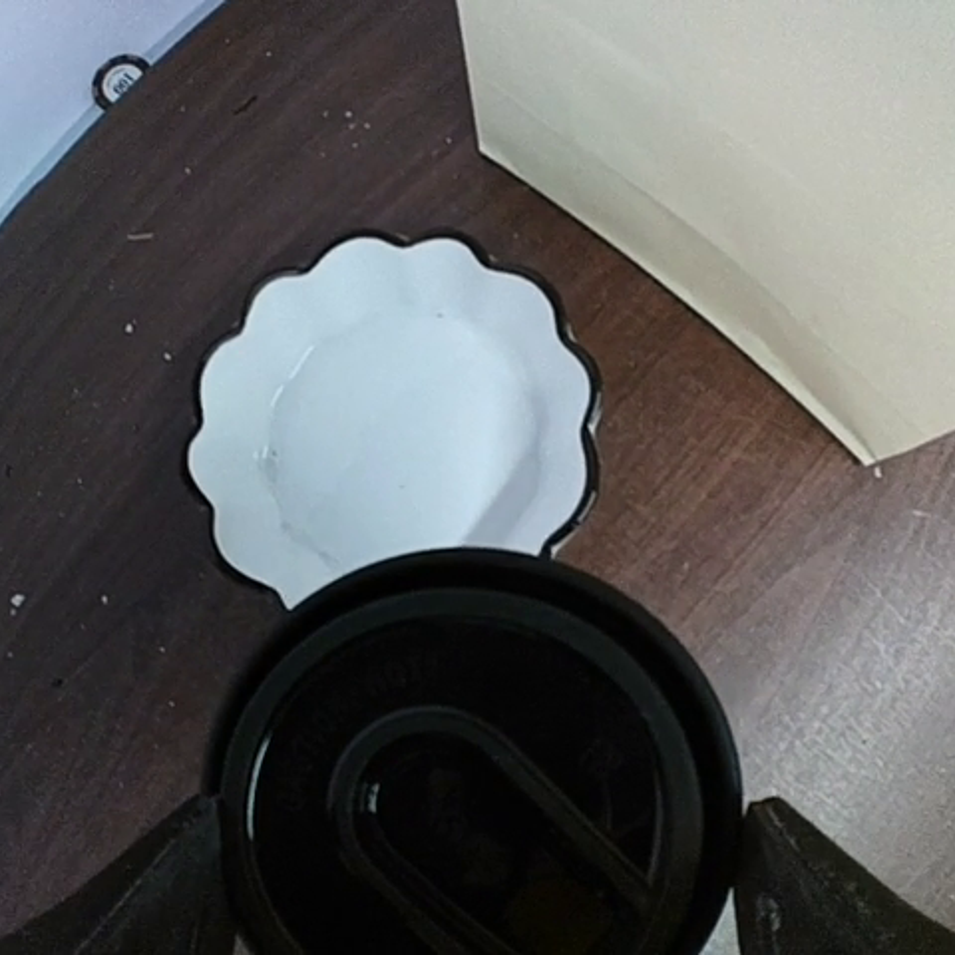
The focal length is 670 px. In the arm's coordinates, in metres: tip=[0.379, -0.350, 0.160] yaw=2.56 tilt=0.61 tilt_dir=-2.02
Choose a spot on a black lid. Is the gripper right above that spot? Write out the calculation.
Black lid: pixel (482, 757)
Spot straight below the gripper: (486, 844)
Offset right in the picture ≈ 0.000 m
Offset up in the picture ≈ 0.015 m
Picture right, in the arm's axes = (cos(yaw), sin(yaw)) = (cos(2.56), sin(2.56)) = (-0.836, 0.549)
Picture up, in the arm's axes = (-sin(yaw), cos(yaw)) = (-0.549, -0.836)
Move = offset right × picture right + offset up × picture up = 0.000 × (-0.836, 0.549) + 0.015 × (-0.549, -0.836) = (-0.008, -0.013) m
New position = tip + move = (0.379, -0.350) + (-0.008, -0.013) = (0.371, -0.363) m
Distance to move = √((-0.008)² + (-0.013)²) = 0.015 m
Lined up (within 0.02 m)? 0.015 < 0.02, so yes
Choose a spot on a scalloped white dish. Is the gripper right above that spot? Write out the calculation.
Scalloped white dish: pixel (402, 396)
Spot straight below the gripper: (486, 844)
Offset right in the picture ≈ -0.043 m
Offset up in the picture ≈ 0.116 m
Picture right, in the arm's axes = (cos(yaw), sin(yaw)) = (cos(2.56), sin(2.56)) = (-0.836, 0.549)
Picture up, in the arm's axes = (-sin(yaw), cos(yaw)) = (-0.549, -0.836)
Move = offset right × picture right + offset up × picture up = -0.043 × (-0.836, 0.549) + 0.116 × (-0.549, -0.836) = (-0.028, -0.121) m
New position = tip + move = (0.379, -0.350) + (-0.028, -0.121) = (0.351, -0.471) m
Distance to move = √((-0.028)² + (-0.121)²) = 0.124 m
Lined up (within 0.02 m)? 0.124 ≥ 0.02, so no
